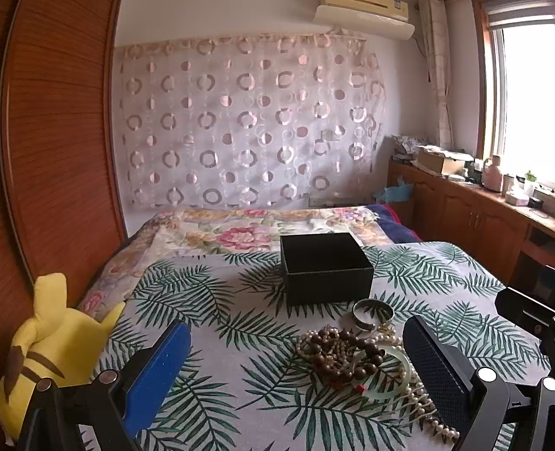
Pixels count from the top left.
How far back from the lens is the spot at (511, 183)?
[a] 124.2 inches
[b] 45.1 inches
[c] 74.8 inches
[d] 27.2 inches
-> [b]
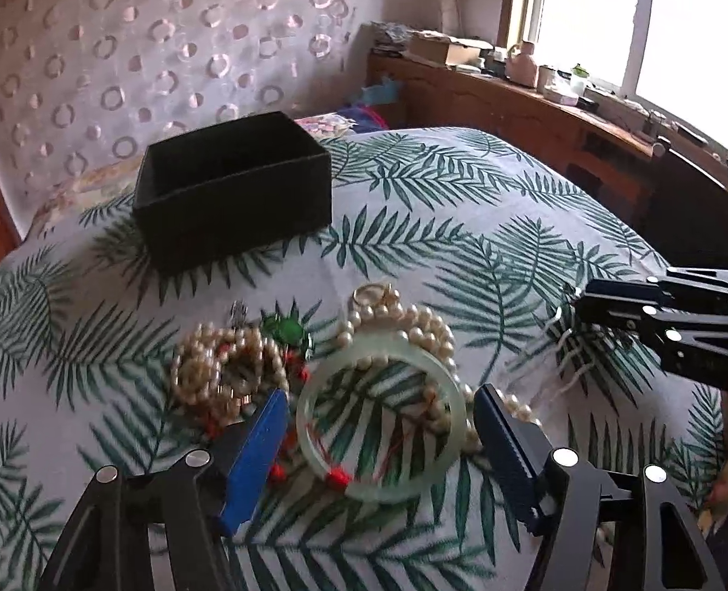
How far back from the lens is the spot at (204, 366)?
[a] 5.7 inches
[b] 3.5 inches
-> [a]
